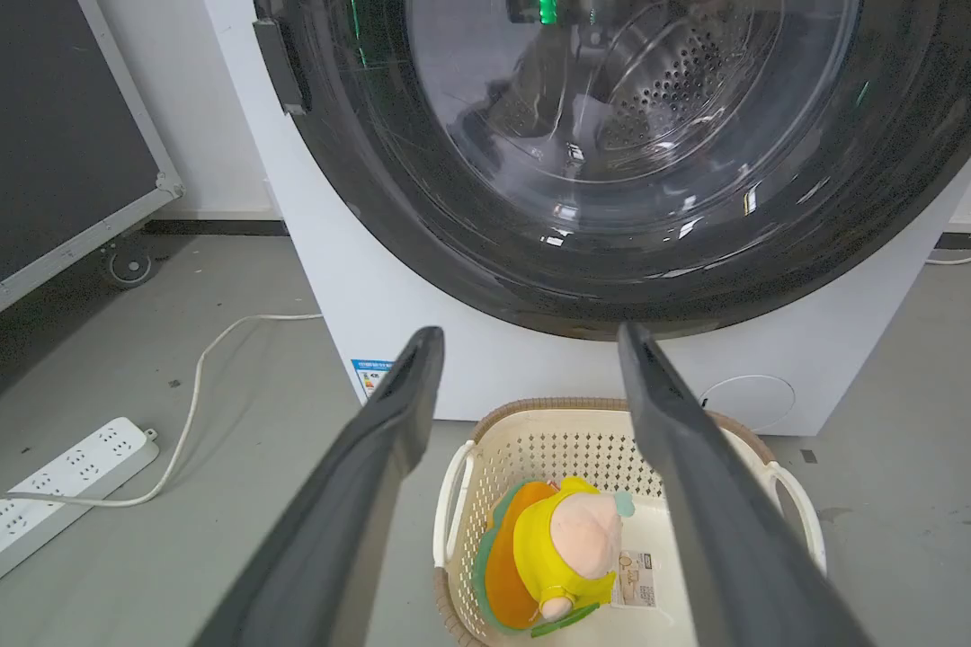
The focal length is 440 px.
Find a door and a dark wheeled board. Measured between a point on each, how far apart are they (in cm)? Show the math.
Door: at (474, 234), depth ≈ 37.7 cm
Dark wheeled board: at (52, 136), depth ≈ 72.3 cm
Difference across the image ≈ 82.7 cm
Depth difference = 72.3 - 37.7 = 34.6 cm
Distance = sqrt(difference across the image^2 + depth difference^2) = sqrt(82.7^2 + 34.6^2) = 89.6 cm
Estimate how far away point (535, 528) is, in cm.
39.7
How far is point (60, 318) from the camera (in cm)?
88.2
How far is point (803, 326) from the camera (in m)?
0.440
